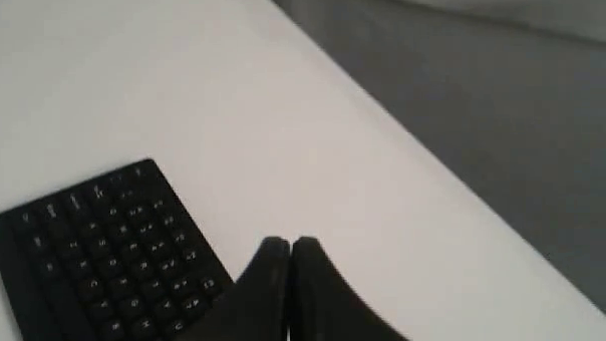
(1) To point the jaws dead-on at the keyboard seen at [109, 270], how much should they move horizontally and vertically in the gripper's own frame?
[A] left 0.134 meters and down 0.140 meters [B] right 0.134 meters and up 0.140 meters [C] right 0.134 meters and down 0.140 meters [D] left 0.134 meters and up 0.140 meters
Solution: A
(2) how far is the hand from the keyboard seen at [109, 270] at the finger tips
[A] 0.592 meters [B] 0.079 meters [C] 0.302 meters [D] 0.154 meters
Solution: C
